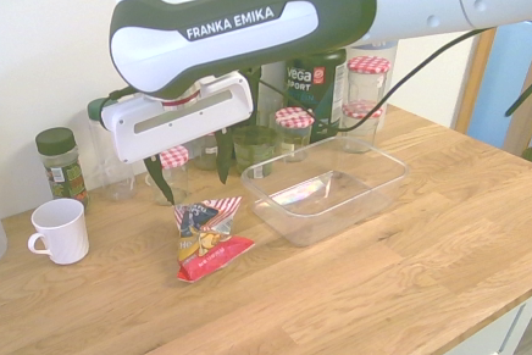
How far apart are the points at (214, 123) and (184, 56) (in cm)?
24.7
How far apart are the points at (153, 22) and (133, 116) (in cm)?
20.4
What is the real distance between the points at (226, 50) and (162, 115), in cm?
24.4
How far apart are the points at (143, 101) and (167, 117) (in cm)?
4.1
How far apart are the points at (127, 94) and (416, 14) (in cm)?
36.3
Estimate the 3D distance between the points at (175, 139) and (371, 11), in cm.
35.6
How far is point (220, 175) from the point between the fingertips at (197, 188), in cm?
4.1
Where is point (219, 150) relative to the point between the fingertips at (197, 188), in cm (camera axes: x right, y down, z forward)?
3.2, -5.2, -3.9
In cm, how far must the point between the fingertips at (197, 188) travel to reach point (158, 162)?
9.1
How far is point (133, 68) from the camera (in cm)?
44.7
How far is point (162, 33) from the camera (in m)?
0.41
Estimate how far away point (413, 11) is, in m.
0.33
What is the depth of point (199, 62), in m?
0.41
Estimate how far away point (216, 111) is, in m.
0.65
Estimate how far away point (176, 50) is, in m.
0.42
